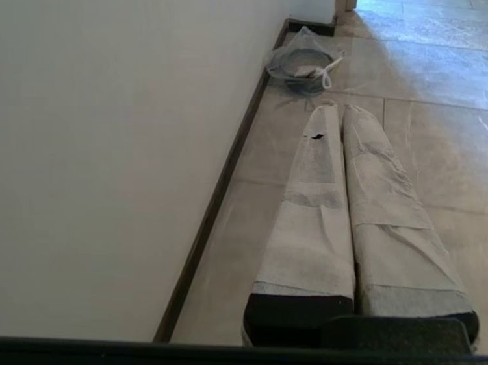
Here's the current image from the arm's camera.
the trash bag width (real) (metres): 0.2
